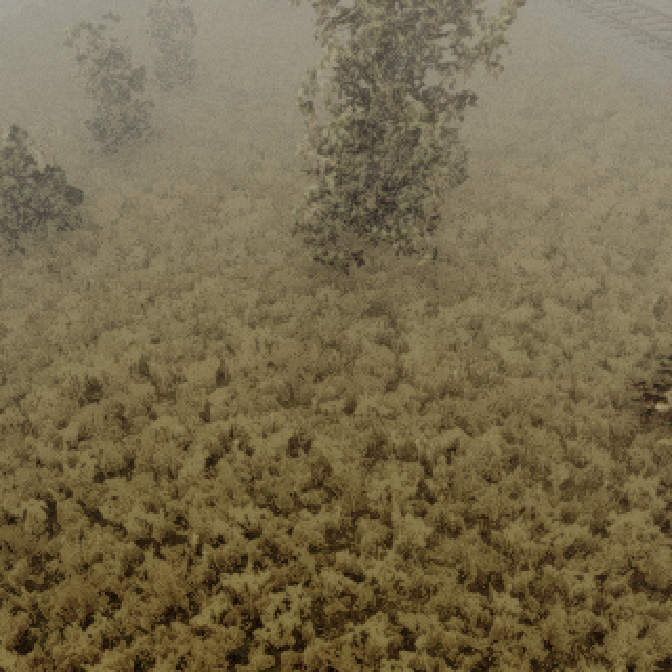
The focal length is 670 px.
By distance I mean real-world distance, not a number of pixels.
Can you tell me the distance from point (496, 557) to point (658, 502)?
7.28 feet

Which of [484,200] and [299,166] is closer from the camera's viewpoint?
[484,200]

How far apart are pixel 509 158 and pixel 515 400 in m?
10.3

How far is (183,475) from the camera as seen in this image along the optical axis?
988 cm

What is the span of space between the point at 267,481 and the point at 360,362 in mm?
3103

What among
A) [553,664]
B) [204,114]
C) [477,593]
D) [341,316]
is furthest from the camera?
[204,114]

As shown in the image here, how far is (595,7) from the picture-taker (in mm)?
29114

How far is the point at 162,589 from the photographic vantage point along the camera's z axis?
321 inches

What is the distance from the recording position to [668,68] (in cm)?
2312

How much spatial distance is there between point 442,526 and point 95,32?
679 inches

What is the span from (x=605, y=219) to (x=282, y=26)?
77.5 feet

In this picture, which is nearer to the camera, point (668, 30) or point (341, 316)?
point (341, 316)

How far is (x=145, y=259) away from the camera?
53.9 feet

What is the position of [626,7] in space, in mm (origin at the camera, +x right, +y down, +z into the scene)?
(11100, -12585, 29596)

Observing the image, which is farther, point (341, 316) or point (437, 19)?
point (341, 316)

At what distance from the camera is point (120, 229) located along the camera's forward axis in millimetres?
17136

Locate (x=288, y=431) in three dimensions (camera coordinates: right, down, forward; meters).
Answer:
(-0.78, 1.54, 10.46)

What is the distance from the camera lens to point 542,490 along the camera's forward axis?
32.6 ft

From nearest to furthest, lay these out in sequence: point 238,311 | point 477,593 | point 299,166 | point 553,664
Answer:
point 553,664
point 477,593
point 238,311
point 299,166

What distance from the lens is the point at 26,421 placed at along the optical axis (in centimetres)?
1173

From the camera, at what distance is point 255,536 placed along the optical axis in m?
9.38

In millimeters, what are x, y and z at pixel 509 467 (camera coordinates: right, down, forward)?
(2558, 2026, 10338)

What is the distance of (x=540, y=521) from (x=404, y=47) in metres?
8.08
